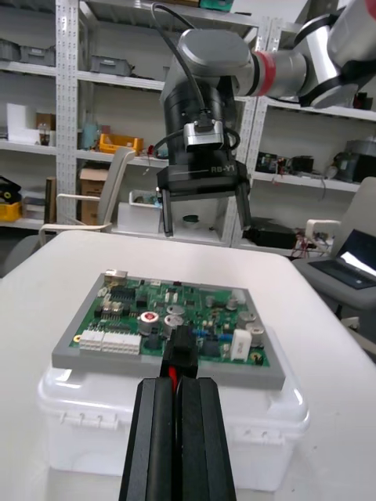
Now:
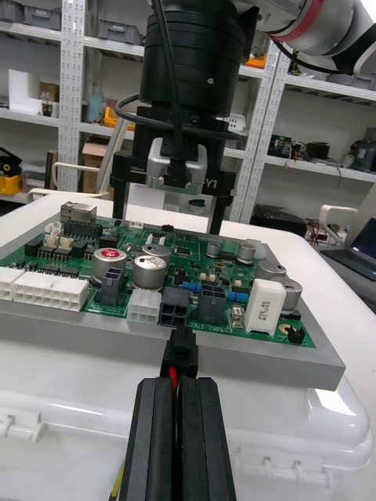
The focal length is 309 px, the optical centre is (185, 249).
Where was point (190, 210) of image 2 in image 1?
[185, 227]
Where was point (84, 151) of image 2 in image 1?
[81, 176]
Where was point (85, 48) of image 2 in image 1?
[79, 81]
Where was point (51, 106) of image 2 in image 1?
[48, 135]
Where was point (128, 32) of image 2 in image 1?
[119, 65]
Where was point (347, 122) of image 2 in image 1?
[328, 136]
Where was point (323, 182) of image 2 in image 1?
[310, 193]
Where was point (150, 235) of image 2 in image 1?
[167, 291]
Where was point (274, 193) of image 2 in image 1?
[264, 206]
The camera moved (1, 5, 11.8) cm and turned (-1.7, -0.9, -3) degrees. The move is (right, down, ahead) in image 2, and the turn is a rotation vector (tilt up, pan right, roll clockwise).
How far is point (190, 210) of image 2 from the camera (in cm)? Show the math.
Match in image 1: (185, 227)
Lens distortion: small
With the camera's turn undone = (185, 227) rotated by (1.7, 0.9, 3) degrees = (191, 218)
Shift in y = 218 - 210 = 8 px, too small to triangulate
Depth by eye: about 287.0 cm
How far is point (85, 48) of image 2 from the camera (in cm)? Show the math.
Match in image 1: (79, 81)
Lens distortion: too large to triangulate
Depth by eye: about 221.3 cm
